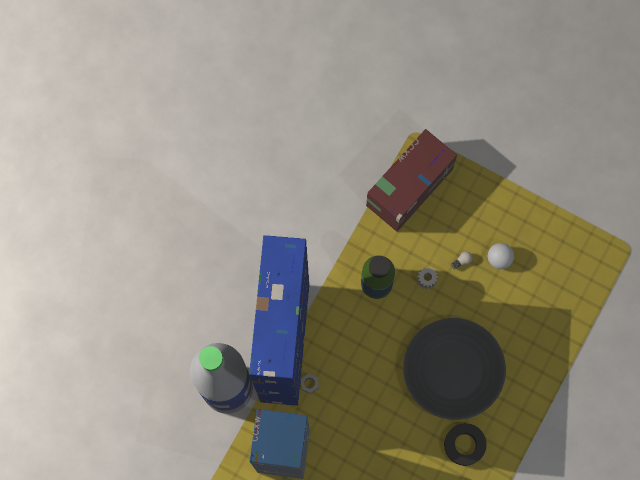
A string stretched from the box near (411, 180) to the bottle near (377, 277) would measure 0.17 metres.
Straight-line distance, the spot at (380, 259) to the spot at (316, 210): 0.19 metres.
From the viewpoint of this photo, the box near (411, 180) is 2.07 metres away.
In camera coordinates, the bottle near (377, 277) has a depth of 2.00 metres.
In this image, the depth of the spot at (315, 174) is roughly 2.16 metres.
